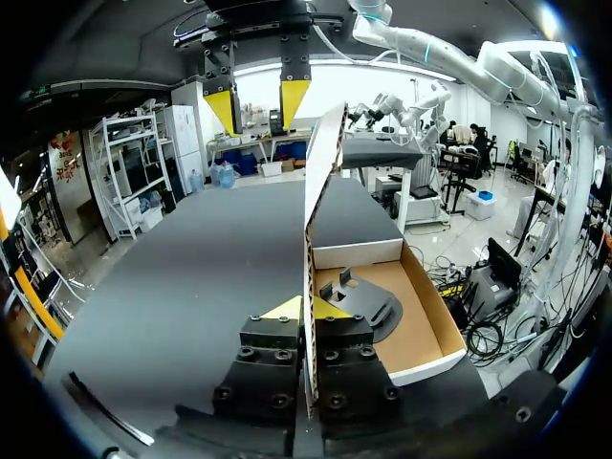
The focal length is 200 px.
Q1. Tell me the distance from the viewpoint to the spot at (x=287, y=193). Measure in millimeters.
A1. 626 mm.

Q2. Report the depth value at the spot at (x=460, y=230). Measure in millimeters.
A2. 1651 mm.

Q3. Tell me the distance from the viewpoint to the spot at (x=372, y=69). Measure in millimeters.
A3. 3673 mm.

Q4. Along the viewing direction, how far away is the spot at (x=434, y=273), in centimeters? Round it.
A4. 123 cm.

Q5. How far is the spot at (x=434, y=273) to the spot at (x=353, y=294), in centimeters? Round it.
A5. 135 cm.

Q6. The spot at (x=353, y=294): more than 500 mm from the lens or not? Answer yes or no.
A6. No.

